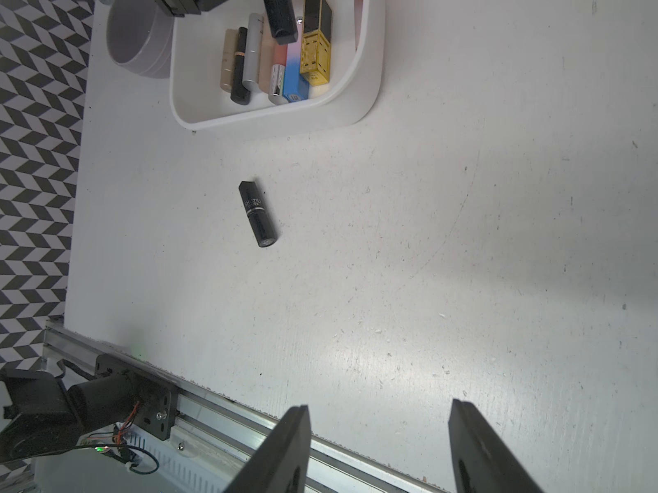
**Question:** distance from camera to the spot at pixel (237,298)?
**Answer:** 35.0 cm.

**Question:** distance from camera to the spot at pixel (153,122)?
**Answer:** 46.5 cm.

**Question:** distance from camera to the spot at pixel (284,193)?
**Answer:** 32.6 cm.

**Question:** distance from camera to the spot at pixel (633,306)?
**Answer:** 16.9 cm.

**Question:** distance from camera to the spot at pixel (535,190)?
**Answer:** 20.4 cm.

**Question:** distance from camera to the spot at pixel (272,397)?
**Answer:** 31.4 cm.

